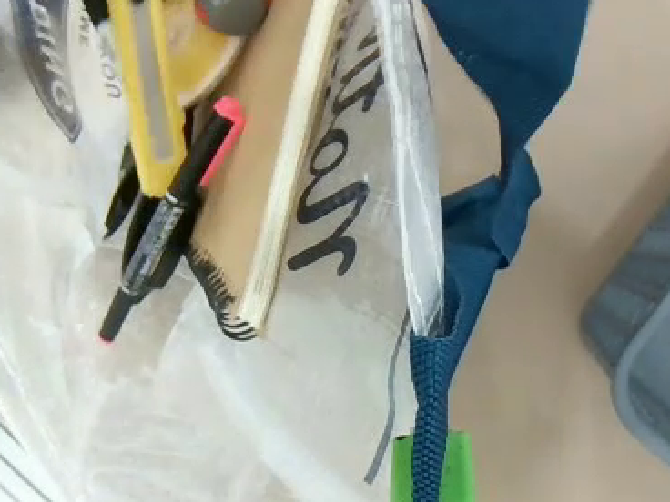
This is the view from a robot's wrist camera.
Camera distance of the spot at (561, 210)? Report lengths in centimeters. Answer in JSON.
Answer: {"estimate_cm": 33.8}
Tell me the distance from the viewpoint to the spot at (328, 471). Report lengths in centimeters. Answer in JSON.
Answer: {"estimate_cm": 36.4}
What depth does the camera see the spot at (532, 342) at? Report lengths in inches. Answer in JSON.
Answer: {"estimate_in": 13.4}
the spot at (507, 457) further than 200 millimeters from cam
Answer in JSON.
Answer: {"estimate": true}
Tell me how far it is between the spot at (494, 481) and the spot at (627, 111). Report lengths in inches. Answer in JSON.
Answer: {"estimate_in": 8.5}
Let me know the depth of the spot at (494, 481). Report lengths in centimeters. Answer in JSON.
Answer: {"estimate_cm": 34.1}
